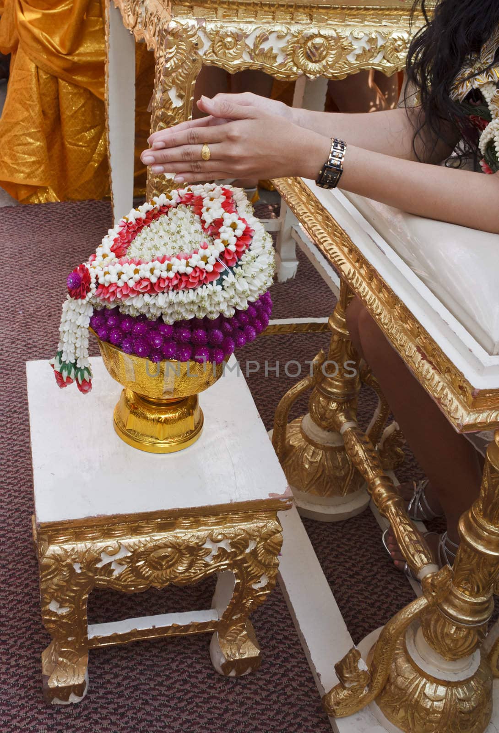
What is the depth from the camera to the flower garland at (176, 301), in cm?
83.7
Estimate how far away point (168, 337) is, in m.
0.837
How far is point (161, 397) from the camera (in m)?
0.926
